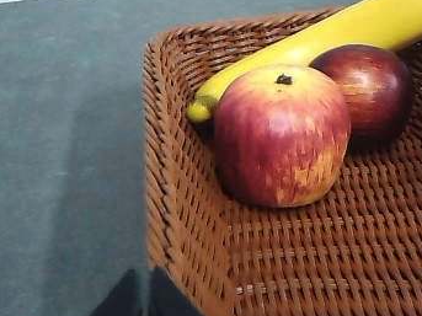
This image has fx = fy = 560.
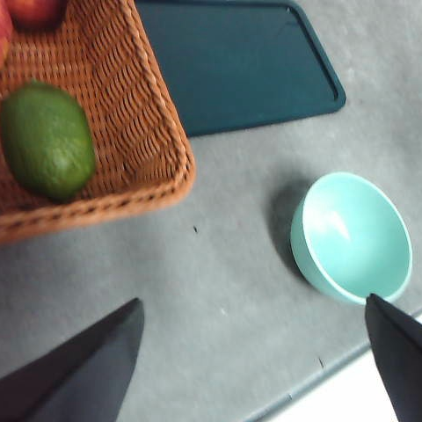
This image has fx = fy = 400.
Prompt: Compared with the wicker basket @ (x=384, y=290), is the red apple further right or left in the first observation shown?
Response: left

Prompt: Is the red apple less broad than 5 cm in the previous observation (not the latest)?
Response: no

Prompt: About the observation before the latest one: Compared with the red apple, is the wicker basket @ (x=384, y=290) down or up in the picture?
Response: down

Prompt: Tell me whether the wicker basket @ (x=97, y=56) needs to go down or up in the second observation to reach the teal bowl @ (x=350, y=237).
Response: down

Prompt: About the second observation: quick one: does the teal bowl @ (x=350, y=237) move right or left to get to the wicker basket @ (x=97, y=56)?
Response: left

